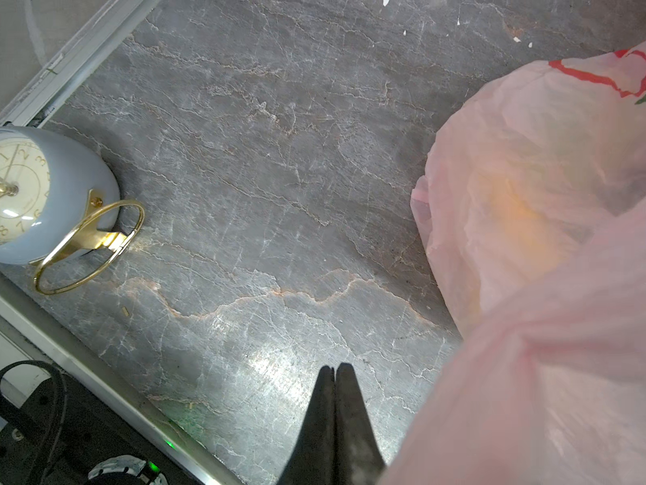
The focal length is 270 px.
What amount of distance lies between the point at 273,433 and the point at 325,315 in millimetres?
94

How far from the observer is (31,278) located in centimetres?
22.3

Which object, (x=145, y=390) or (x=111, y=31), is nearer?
(x=145, y=390)

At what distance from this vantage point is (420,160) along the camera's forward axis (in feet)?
0.777

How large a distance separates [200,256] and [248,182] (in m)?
0.069

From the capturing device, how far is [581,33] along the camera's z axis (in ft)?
0.812

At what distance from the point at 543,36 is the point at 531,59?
0.028m

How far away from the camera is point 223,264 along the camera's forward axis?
228 millimetres

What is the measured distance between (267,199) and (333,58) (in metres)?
0.134

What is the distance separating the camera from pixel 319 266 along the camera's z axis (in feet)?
0.754

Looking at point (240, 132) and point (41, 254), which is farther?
point (240, 132)

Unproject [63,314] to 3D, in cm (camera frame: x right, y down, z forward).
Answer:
(-20.1, 5.2, 22.3)

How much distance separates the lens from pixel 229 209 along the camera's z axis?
0.757 feet

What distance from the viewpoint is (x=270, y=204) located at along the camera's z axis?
0.760ft

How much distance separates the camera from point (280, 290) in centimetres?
22.8

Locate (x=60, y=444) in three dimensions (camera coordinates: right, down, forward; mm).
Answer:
(-189, 136, 211)

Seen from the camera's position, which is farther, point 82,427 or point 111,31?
point 111,31
